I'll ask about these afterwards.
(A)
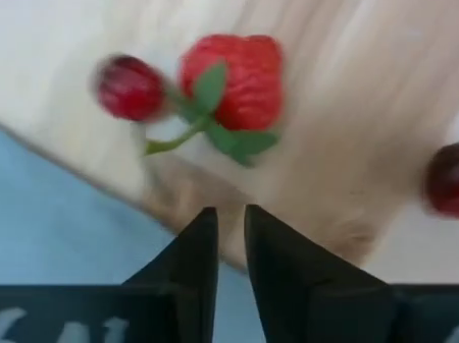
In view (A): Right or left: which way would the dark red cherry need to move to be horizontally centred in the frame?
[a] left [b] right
b
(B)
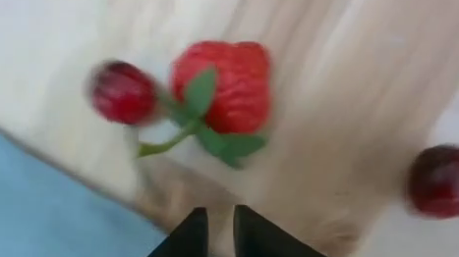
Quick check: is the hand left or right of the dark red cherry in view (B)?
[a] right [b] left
a
